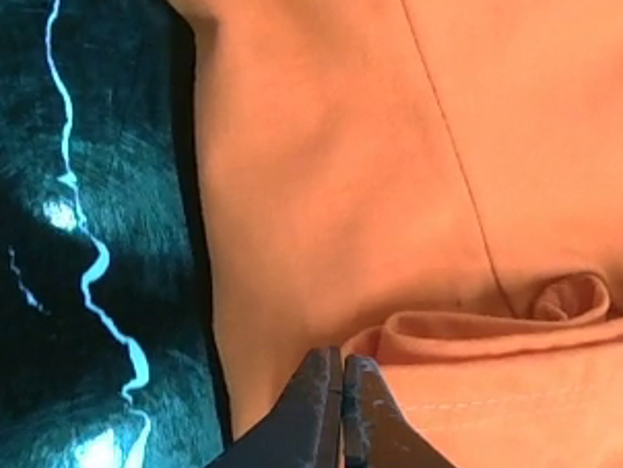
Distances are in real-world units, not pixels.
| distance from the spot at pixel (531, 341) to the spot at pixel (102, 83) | 10.7 cm |
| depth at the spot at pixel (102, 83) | 14.9 cm |
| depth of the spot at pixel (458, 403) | 17.4 cm |
